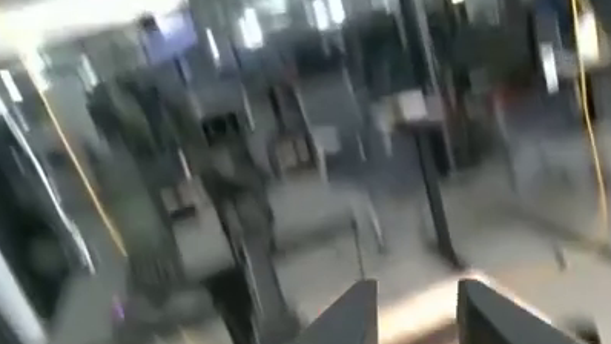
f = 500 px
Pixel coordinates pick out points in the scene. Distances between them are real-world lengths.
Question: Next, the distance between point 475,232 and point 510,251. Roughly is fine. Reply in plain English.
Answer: approx 0.4m

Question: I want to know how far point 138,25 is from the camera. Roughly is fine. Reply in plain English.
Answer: The camera is 3.4m from point 138,25.

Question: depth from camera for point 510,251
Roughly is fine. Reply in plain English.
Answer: Close to 2.9m.

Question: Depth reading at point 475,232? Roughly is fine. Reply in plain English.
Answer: 3.2m.

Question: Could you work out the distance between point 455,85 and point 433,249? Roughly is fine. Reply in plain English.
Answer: That's roughly 1.1m.

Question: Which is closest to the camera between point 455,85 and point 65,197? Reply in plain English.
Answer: It looks like point 455,85 is nearer.

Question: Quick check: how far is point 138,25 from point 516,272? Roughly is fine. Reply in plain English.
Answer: approx 2.8m

